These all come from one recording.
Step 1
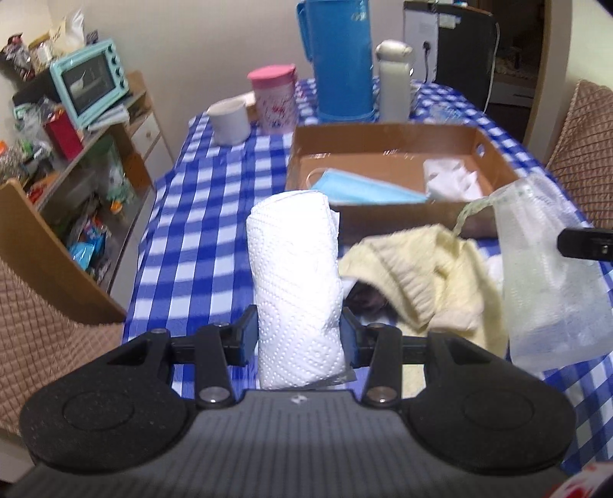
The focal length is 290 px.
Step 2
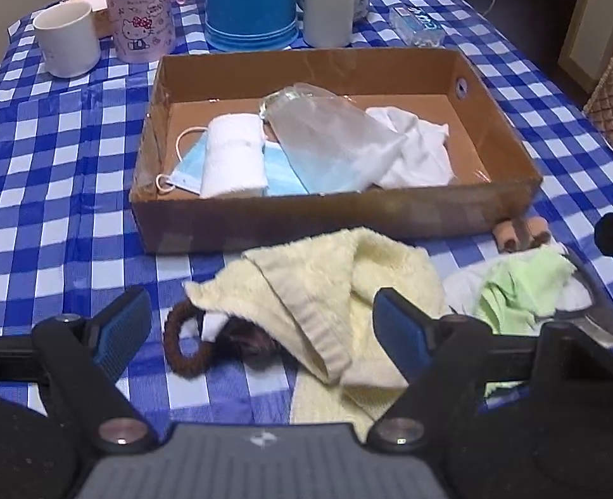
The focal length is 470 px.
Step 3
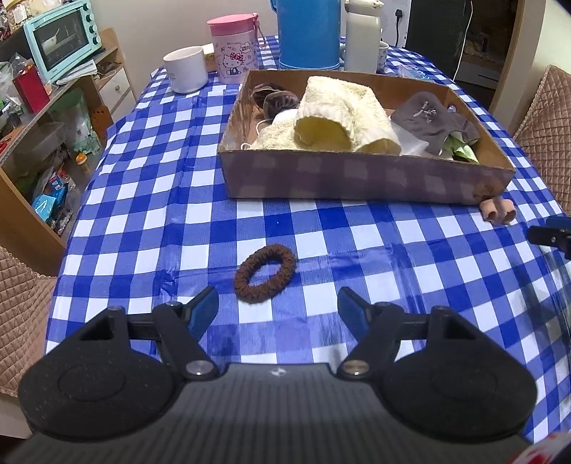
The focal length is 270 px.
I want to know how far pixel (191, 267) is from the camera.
The depth is 23.9 cm.
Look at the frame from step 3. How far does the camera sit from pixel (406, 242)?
It's roughly 24.2 cm from the lens.
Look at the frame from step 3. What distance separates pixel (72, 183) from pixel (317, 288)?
approx 96.8 cm
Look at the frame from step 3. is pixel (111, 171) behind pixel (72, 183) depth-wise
nope
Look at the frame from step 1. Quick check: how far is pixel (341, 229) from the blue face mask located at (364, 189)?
11.3 cm or so.
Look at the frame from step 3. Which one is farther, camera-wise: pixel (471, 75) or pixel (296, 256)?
Pixel (471, 75).
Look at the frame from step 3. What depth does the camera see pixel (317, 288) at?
Roughly 22.1 cm from the viewpoint.
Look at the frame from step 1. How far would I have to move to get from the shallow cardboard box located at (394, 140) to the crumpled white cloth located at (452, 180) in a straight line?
They're about 15.7 cm apart.
